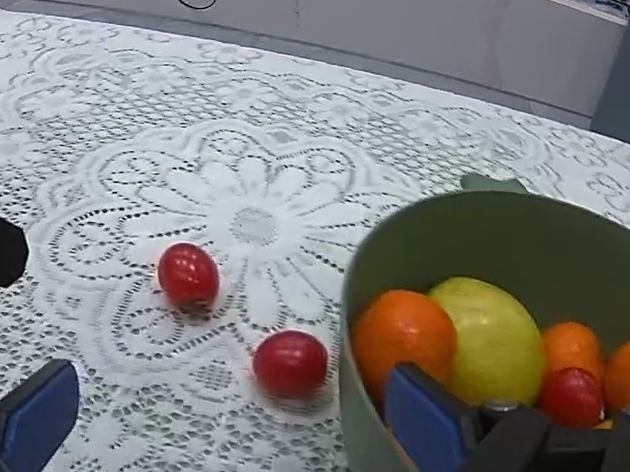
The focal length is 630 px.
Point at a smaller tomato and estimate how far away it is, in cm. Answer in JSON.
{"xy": [287, 362], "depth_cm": 26.2}
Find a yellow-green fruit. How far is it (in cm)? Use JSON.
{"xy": [502, 359], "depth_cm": 23.0}
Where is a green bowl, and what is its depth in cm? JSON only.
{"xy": [571, 264], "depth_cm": 27.3}
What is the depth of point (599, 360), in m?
0.252
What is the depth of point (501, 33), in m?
1.569
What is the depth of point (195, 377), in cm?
27.7
